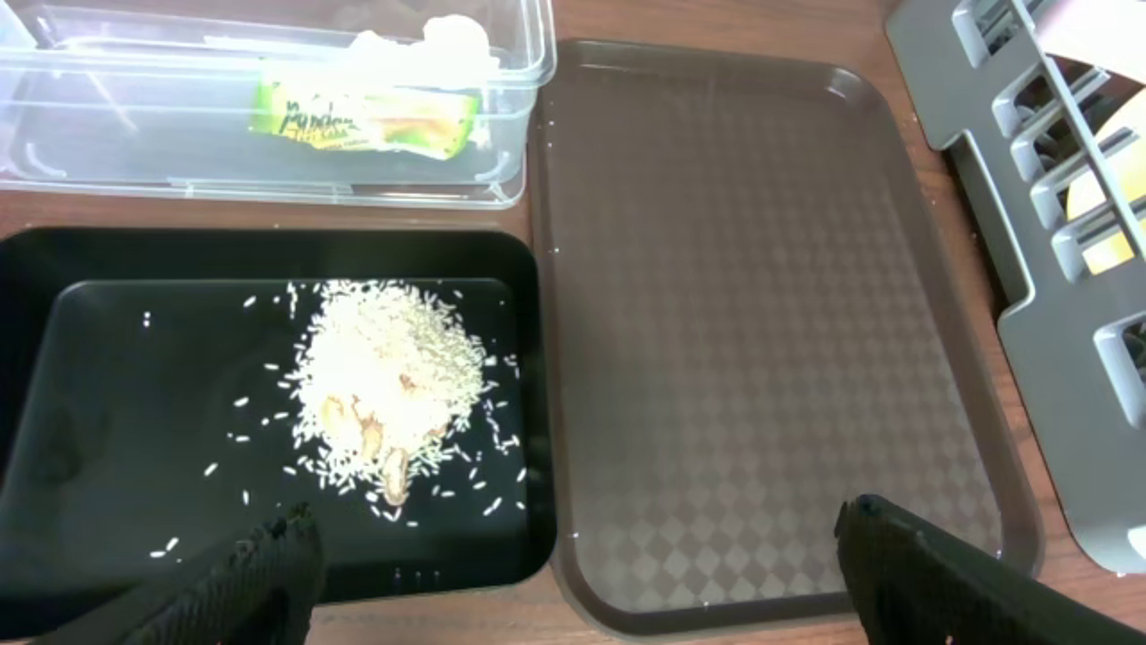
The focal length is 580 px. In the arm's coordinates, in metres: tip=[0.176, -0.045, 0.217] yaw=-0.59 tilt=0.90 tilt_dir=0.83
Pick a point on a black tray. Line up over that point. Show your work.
Black tray: pixel (120, 387)
Spot straight below the gripper: (489, 570)
Gap right in the image ≈ -0.195 m
Gap up in the image ≈ 0.083 m
Image right, in the arm's axes = (cos(yaw), sin(yaw)) = (cos(-0.59), sin(-0.59)) = (0.831, -0.556)
Image up, in the arm's axes = (-sin(yaw), cos(yaw)) = (0.556, 0.831)
Move = gap right · image right + gap up · image up = -0.195 · (0.831, -0.556) + 0.083 · (0.556, 0.831) = (-0.116, 0.177) m
Target = tip + move = (0.176, -0.045) + (-0.116, 0.177) = (0.060, 0.132) m
Length of the move = √((-0.116)² + 0.177²) = 0.212 m
Lined up before the move (within 0.02 m)? 0.212 ≥ 0.02, so no
